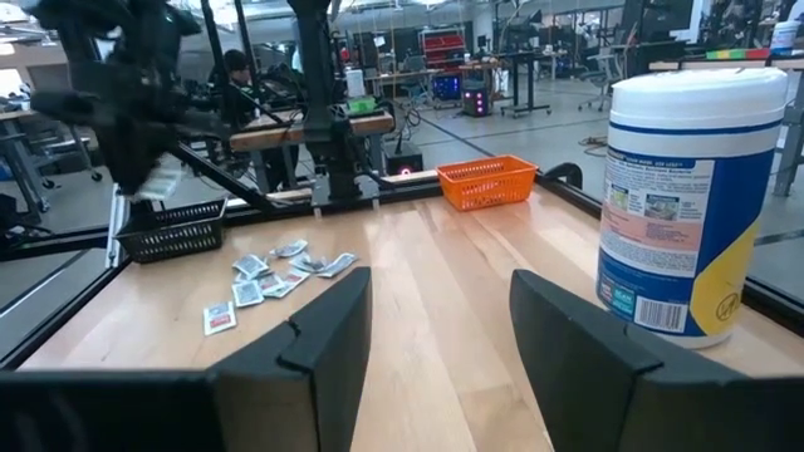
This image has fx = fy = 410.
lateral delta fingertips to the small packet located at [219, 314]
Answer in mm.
217 millimeters to the left, approximately.

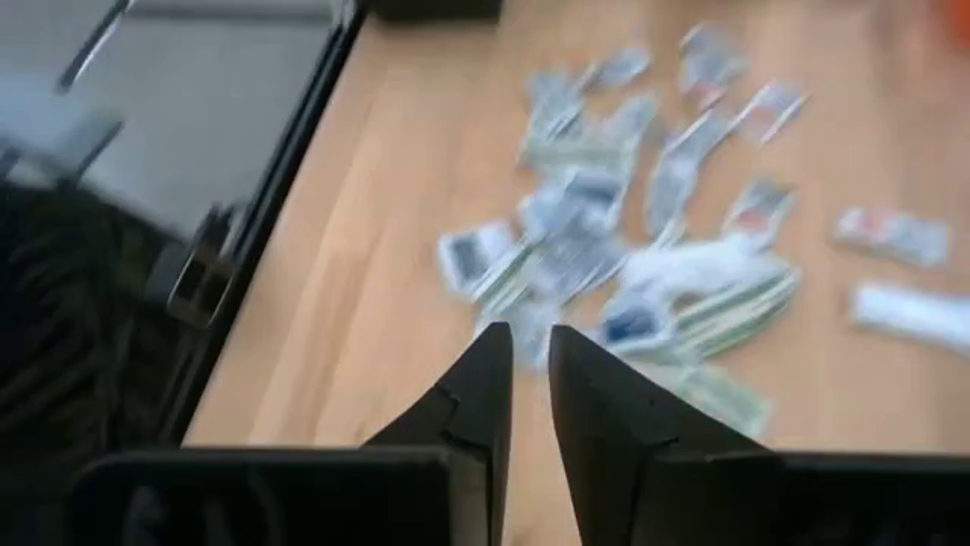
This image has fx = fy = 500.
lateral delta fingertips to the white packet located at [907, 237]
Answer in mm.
279 millimeters to the right, approximately.

